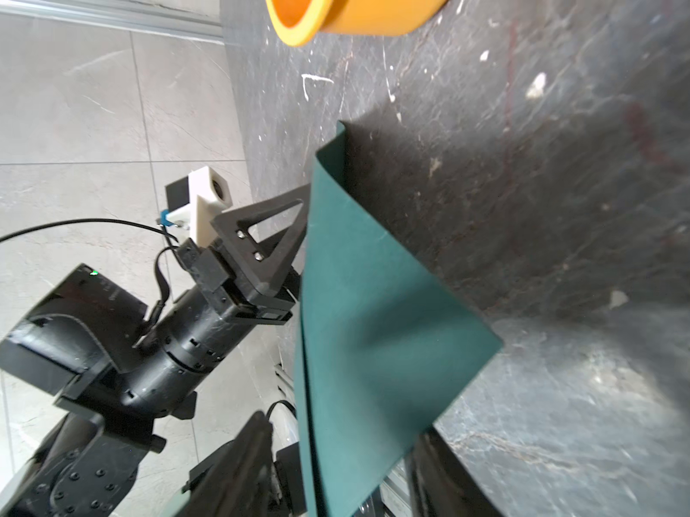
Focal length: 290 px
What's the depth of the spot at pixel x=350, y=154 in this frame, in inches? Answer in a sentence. In camera coordinates, the spot at pixel x=350, y=154 has a depth of 9 in.
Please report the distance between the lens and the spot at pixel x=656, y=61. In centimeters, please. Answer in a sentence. The depth of the spot at pixel x=656, y=61 is 8 cm.
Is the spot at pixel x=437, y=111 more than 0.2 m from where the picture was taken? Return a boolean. False
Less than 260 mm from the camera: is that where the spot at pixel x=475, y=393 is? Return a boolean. True
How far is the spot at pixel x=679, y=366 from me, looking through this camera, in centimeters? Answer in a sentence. Seen from the camera, the spot at pixel x=679, y=366 lies at a depth of 8 cm.
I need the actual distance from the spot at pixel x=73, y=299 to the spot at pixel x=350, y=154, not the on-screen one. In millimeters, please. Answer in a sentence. The spot at pixel x=73, y=299 and the spot at pixel x=350, y=154 sit about 205 mm from each other.
